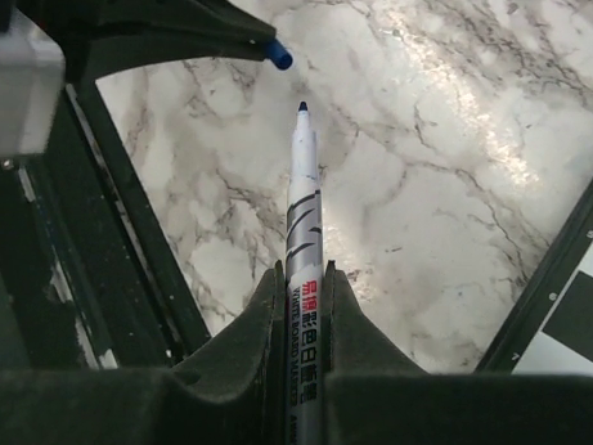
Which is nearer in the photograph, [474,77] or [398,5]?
[474,77]

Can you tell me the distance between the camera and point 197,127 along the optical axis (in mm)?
375

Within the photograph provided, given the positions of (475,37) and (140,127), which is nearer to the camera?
(475,37)

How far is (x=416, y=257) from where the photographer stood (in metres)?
0.292

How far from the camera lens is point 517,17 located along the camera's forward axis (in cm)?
28.2

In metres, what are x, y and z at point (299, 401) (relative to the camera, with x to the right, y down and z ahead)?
(0.001, 0.036, 0.101)

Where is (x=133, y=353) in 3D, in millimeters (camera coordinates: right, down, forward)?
(-118, 95, 376)

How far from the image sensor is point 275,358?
10.2 cm

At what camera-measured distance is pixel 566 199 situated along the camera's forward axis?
26.0 centimetres

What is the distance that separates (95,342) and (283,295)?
0.312m

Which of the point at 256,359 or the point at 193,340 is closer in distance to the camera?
the point at 256,359

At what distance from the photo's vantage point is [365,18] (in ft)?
1.066

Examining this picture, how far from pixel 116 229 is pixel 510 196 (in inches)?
11.34

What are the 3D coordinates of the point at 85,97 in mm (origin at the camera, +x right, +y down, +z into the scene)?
(-178, -107, 438)

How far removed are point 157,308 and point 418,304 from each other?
194 mm

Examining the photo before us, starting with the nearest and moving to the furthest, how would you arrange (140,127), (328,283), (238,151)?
(328,283) → (238,151) → (140,127)

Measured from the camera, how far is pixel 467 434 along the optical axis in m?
0.035

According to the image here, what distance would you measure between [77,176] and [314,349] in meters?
0.369

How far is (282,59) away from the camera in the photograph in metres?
0.277

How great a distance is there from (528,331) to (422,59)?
6.70 inches

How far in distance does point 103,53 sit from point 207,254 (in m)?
0.175

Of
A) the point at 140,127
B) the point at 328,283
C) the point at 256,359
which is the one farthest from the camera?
the point at 140,127

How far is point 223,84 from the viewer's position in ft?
1.212
